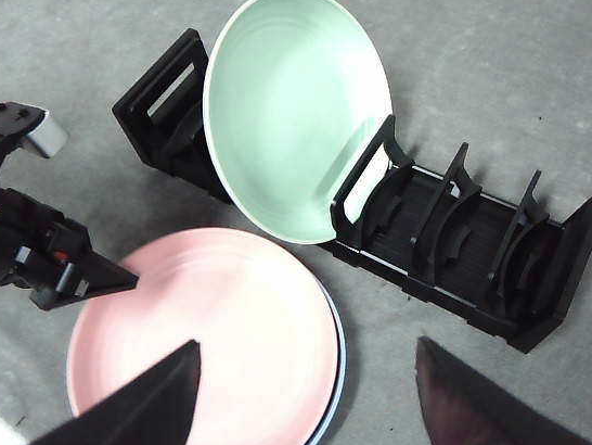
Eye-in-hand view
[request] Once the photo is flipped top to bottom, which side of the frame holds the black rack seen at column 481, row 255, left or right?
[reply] right
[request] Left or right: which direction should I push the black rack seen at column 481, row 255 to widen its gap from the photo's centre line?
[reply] right
